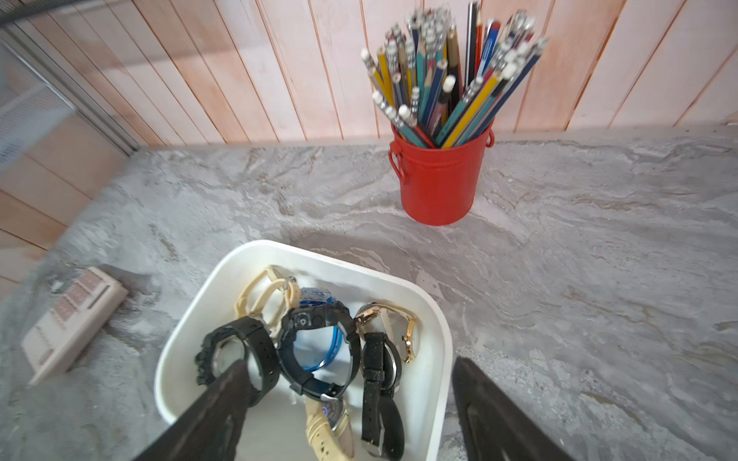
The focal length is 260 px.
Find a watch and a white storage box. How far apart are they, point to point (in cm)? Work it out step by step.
Watch: at (329, 314), depth ≈ 22.4 cm
White storage box: at (285, 420), depth ≈ 24.6 cm
Gap in the image plane ≈ 11.0 cm
Depth gap = 24.6 - 22.4 = 2.2 cm
Total distance = √(gap in the image plane² + depth gap²) = √(11.0² + 2.2²) = 11.2 cm
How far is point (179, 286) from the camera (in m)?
0.37
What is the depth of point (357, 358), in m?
0.22
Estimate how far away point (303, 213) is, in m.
0.38
